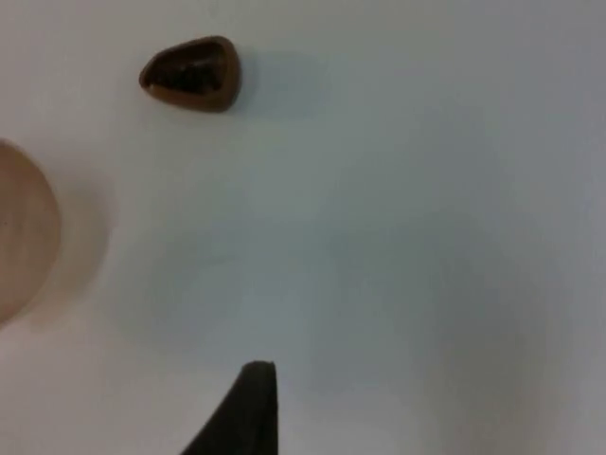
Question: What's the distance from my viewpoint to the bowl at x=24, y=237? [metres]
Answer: Its depth is about 0.503 metres.

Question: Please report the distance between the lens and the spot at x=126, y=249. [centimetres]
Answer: The camera is 49.3 centimetres from the spot at x=126, y=249.

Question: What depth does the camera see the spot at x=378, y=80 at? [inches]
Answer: Roughly 20.7 inches from the viewpoint.

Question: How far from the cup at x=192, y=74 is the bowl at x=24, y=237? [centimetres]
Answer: roughly 20.9 centimetres

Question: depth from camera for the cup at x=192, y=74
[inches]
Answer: I'd say 21.3 inches.

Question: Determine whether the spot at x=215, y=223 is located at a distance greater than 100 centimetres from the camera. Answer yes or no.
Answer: no

